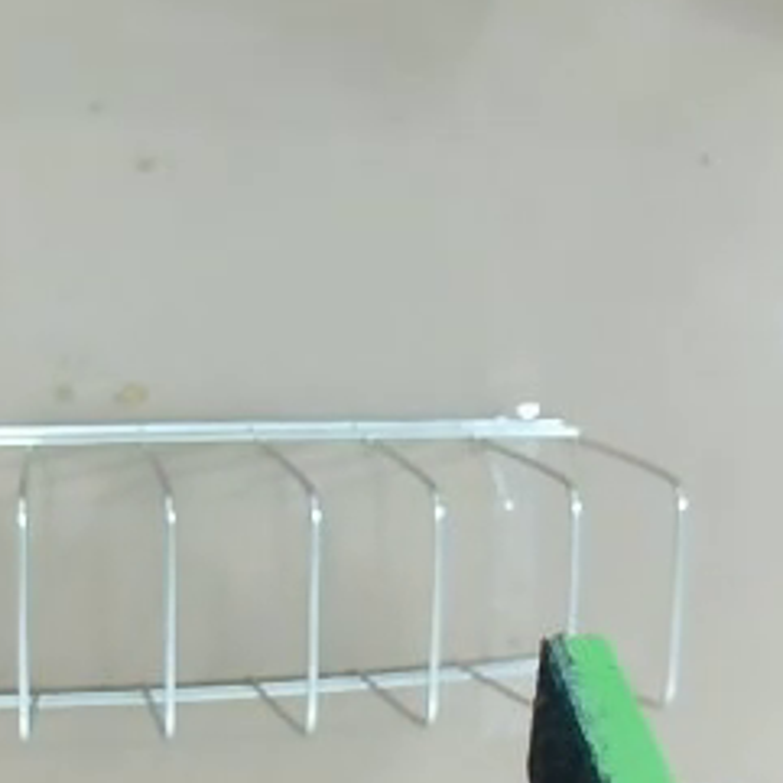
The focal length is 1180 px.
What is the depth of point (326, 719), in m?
0.41
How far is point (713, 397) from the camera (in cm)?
42.1
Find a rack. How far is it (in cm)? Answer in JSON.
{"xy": [167, 462], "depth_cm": 39.5}
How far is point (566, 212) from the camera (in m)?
0.41
